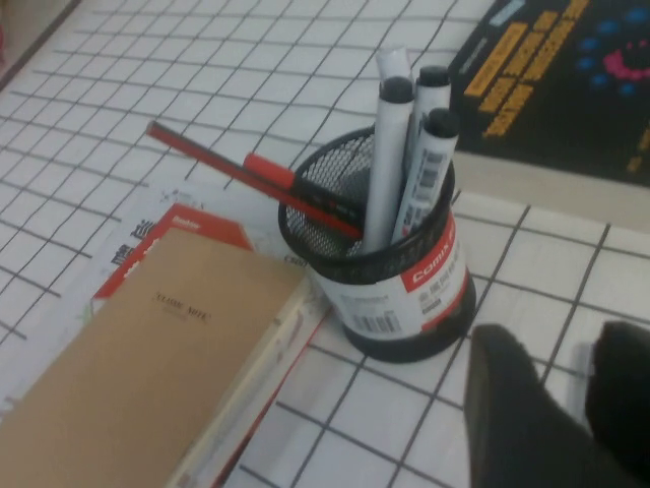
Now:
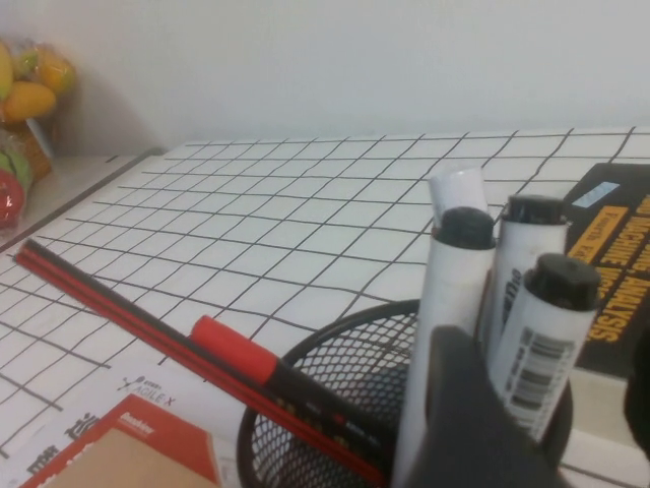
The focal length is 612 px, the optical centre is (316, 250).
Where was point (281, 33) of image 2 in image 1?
out of view
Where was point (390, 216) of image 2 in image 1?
[350, 34]
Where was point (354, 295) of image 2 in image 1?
[328, 110]
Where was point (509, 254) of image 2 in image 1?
[420, 104]
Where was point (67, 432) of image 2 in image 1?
[132, 234]
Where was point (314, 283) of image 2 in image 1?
[294, 102]
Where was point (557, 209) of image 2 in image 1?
[444, 77]
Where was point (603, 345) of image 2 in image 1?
[495, 137]
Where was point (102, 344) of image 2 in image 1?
[132, 167]
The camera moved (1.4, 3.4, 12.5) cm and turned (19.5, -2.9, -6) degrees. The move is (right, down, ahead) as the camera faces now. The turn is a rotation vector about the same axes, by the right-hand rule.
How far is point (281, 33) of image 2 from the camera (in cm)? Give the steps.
Match in image 1: out of view, so can't triangulate
Depth: about 69.3 cm
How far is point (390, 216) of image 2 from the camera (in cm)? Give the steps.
Match in image 1: (350, 34)
Lens distortion: small
Without the rotation = (350, 34) rotated by (-19.5, 2.9, 6) degrees = (389, 256)
Parallax in y = 256 - 216 = 40 px
Pixels from centre = 256 - 250 = 6 px
Depth = (focal length * move down - pixels from centre * move ahead) / parallax = (612 * 3.4 - 6 * 12.5) / 40 = (2080.8 - 75) / 40 = 2005.8 / 40 = 50.1 cm
